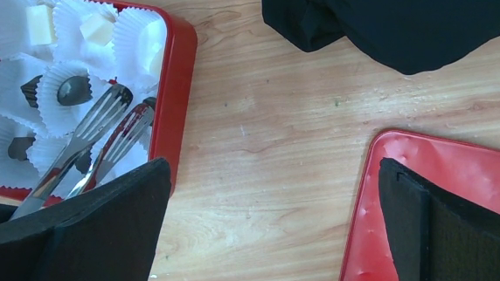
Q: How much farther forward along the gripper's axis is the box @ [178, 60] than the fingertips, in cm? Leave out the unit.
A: 16.3
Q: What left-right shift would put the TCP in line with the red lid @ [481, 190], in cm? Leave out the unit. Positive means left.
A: -17.8
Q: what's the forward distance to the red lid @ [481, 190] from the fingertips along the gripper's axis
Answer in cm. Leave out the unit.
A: 8.6
